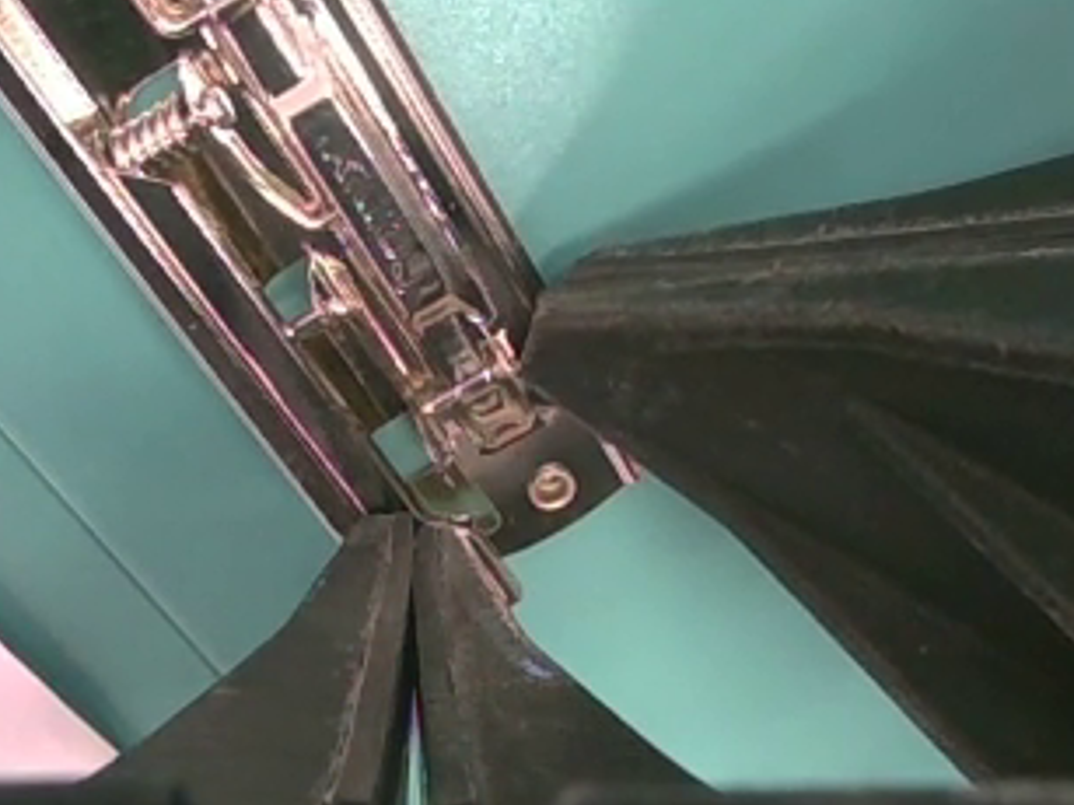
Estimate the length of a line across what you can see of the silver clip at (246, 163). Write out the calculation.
True span ≈ 3.5 cm
Edge pixels: (112, 241), (415, 66)
Span in pixels = √((415 − 112)² + (241 − 66)²) = 350 px
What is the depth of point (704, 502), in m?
0.132
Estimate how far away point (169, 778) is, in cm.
7.8
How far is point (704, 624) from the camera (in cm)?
17.7
